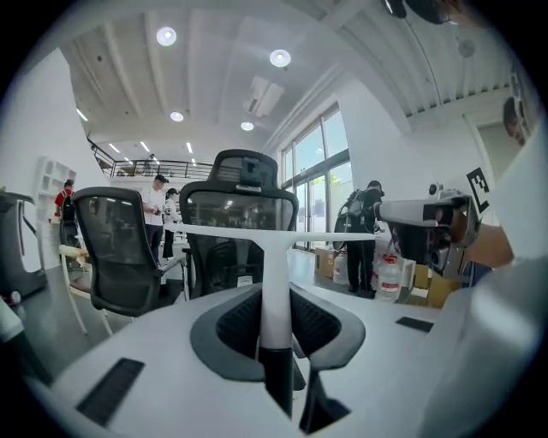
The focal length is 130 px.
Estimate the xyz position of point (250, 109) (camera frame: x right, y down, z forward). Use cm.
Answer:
(-71.4, -357.7, 334.9)

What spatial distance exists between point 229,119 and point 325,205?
17.101ft

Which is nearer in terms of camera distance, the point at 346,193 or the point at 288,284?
the point at 288,284

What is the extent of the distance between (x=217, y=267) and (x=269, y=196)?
0.395 m

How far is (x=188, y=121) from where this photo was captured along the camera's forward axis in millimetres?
3999

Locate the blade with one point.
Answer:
(342,234)

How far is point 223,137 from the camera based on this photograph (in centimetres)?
486.1

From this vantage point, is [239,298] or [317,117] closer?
[239,298]

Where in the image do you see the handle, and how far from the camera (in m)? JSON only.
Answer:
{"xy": [275, 299], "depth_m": 0.085}

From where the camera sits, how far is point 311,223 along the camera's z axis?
3.962 m

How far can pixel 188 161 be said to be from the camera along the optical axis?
184.67 inches

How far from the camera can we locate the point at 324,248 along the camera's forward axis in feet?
7.303

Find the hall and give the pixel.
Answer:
[365,230]

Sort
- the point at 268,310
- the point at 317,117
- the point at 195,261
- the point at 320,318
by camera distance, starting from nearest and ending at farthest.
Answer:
the point at 320,318
the point at 268,310
the point at 195,261
the point at 317,117

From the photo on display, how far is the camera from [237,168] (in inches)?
19.81

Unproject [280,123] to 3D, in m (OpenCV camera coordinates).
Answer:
(0.282, -3.611, 4.139)

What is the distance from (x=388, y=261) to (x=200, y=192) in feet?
5.976

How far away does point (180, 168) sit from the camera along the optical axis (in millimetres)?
4444

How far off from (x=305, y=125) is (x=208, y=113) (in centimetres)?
404.4

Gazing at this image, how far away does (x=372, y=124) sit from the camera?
1785mm
